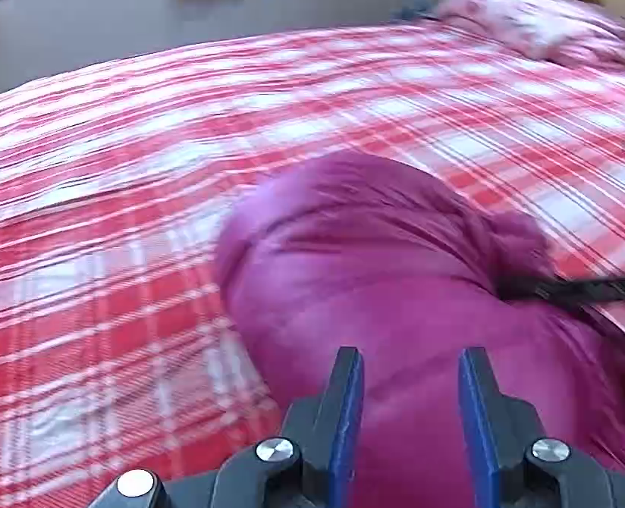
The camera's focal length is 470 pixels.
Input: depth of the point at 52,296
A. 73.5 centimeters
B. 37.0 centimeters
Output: B
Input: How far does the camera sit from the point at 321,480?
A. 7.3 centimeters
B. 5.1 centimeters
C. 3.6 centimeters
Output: A
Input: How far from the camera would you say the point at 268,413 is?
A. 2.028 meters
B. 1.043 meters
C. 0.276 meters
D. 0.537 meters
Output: C
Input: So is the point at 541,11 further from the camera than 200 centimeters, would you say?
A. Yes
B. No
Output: B
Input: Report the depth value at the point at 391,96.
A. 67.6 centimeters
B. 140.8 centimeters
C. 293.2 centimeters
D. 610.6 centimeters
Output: A
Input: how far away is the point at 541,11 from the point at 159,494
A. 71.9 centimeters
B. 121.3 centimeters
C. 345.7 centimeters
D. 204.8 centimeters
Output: B
